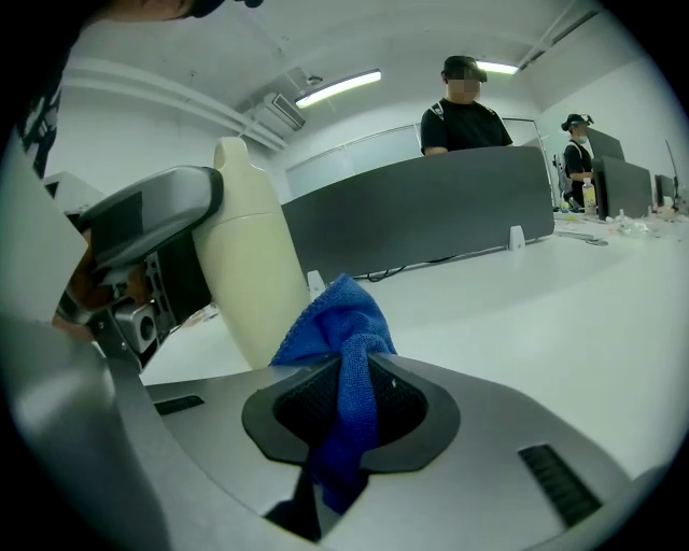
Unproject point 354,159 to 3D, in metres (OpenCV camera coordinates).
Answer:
(0.051, -1.840, 2.221)

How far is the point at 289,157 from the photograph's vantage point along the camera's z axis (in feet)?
7.768

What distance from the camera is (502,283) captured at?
0.712ft

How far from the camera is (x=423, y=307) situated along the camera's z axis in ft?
0.804

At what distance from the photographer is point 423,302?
25.5cm

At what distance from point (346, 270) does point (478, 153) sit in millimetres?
443

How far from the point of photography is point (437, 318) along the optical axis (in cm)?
20.9

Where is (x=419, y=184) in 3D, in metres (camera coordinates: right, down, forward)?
(0.153, -0.209, 0.322)

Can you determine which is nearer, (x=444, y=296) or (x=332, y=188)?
(x=444, y=296)

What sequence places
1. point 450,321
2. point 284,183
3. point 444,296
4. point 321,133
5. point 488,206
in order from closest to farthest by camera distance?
point 450,321
point 444,296
point 488,206
point 321,133
point 284,183

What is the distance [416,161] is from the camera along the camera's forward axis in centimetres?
30.5

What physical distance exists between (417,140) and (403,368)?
9.646ft

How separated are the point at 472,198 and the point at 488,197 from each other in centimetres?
4.4

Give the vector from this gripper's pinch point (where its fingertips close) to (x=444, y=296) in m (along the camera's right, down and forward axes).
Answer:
(0.163, -0.020, 0.144)

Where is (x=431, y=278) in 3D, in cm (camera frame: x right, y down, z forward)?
(17.1, 0.3, 32.8)

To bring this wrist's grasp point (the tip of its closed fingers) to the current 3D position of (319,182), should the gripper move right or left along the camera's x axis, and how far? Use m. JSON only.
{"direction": "left", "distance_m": 0.531}

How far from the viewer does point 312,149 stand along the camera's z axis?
7.418ft

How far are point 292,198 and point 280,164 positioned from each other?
2.285 feet

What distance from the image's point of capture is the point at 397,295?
0.308 m

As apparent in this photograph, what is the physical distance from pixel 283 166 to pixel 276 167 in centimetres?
16.2

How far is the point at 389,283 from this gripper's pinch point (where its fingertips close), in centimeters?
28.6

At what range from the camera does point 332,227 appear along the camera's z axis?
399mm

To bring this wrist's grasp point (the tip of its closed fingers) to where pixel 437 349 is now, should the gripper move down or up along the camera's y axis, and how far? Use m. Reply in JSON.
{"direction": "down", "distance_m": 0.029}

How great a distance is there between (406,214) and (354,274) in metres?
0.202

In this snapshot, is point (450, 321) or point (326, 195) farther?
point (326, 195)

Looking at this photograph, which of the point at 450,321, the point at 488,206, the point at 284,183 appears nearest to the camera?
the point at 450,321

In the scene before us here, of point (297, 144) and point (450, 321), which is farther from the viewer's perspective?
point (297, 144)
